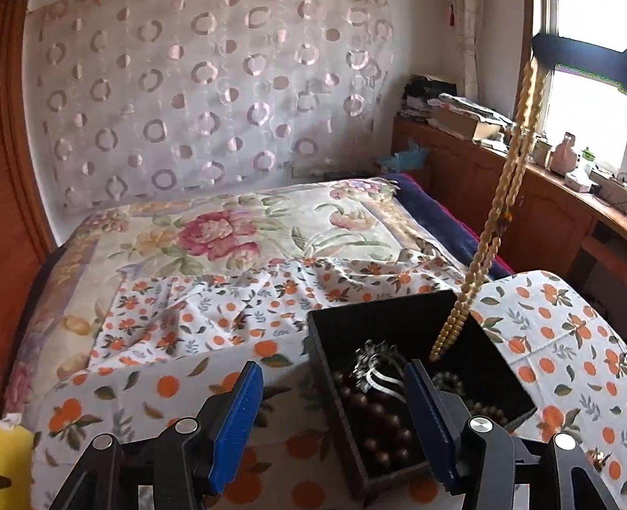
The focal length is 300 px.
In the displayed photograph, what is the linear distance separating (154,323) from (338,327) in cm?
47.6

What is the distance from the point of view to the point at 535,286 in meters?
0.332

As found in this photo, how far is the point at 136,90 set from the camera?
1.351m

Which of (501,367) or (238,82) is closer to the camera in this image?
(501,367)

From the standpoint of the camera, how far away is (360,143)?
6.536 feet

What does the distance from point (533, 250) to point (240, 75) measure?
184.2 cm

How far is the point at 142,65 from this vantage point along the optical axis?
1284mm

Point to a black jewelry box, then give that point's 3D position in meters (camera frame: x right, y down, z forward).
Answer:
(478, 366), at (0.128, 0.084, 0.198)

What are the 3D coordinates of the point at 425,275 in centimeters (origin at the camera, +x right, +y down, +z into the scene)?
(25.6, 4.4, 66.0)

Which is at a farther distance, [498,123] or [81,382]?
[498,123]

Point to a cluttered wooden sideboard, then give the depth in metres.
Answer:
(556, 186), 0.978 metres

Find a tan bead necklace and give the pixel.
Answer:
[502, 201]

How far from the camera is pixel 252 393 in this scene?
0.321 feet

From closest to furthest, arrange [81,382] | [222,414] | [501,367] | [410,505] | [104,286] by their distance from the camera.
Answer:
[222,414] < [410,505] < [501,367] < [81,382] < [104,286]

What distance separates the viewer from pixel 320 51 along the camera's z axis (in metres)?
1.582

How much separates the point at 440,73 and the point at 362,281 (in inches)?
77.95

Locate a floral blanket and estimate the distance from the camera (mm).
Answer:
[237,230], 966 mm

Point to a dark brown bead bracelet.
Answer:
[386, 428]

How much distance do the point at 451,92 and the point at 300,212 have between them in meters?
1.512

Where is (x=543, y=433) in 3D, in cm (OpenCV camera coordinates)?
(19.4, 14.5, 16.6)

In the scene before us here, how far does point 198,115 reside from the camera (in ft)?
5.209

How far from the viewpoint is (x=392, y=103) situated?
192.6 centimetres

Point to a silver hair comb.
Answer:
[377,367]
